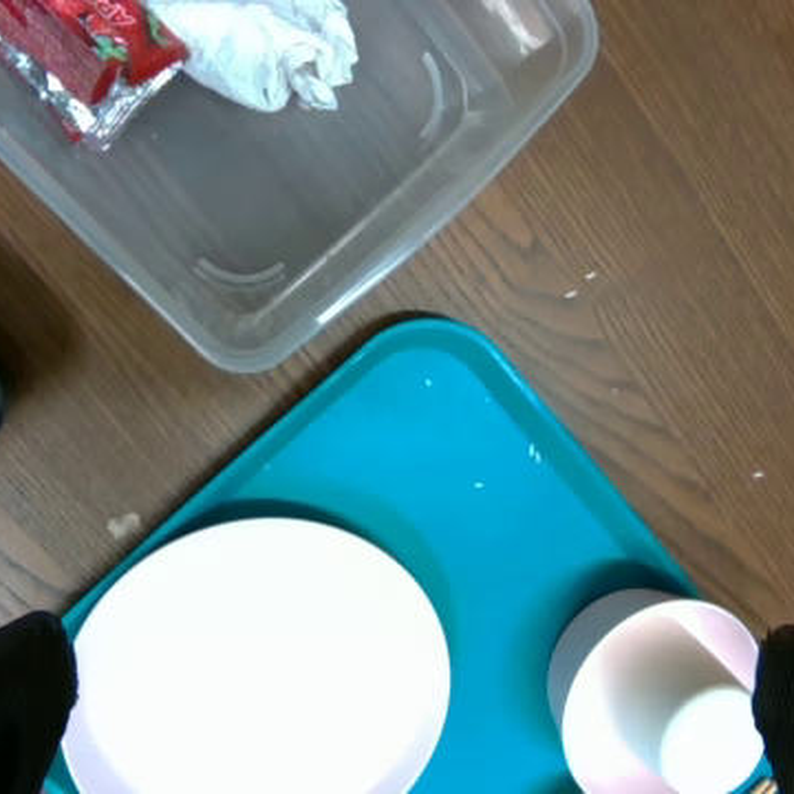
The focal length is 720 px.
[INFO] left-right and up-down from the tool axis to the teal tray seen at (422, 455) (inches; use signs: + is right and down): (0.1, 4.6)
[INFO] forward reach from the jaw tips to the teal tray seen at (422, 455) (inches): 9.8
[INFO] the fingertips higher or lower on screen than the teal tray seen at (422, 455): lower
